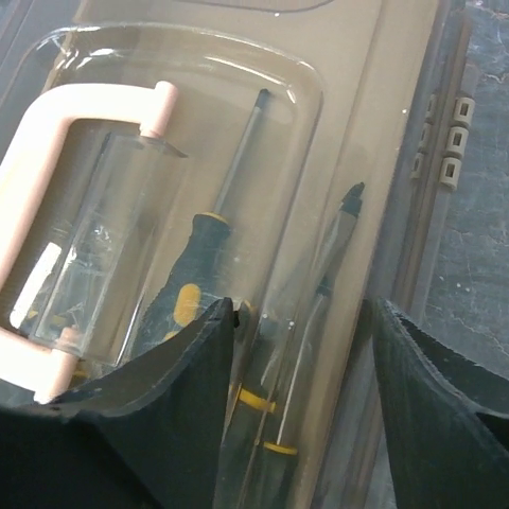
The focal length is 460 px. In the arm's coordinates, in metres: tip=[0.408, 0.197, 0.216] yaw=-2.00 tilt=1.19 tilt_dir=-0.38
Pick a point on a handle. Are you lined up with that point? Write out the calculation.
Handle: at (36, 366)
Spot straight below the gripper: (303, 308)
Gap right in the image ≈ -0.089 m
Gap up in the image ≈ -0.018 m
Image right, in the arm's axes = (cos(yaw), sin(yaw)) = (cos(-2.00), sin(-2.00)) = (-0.416, -0.909)
Image up, in the arm's axes = (-sin(yaw), cos(yaw)) = (0.909, -0.416)
Move = gap right × image right + gap up × image up = -0.089 × (-0.416, -0.909) + (-0.018) × (0.909, -0.416) = (0.021, 0.088) m
Goal = tip + move = (0.408, 0.197) + (0.021, 0.088) = (0.429, 0.285) m
Distance to move = √(0.021² + 0.088²) = 0.090 m
Lined up (within 0.02 m)? 0.090 ≥ 0.02, so no
